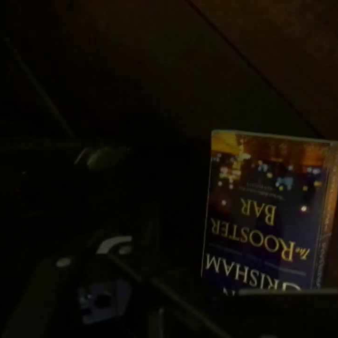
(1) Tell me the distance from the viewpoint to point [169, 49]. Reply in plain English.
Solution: Depth: 14.3 inches.
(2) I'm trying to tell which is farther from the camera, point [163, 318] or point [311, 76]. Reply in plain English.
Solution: That's point [311, 76].
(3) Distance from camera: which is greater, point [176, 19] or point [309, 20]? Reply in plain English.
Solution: It's point [176, 19].
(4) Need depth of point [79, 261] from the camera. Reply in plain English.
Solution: I'd estimate 4.3 inches.
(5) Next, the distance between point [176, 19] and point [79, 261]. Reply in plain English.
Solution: approx 12.1 inches
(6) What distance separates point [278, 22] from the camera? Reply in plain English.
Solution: Close to 11.4 inches.
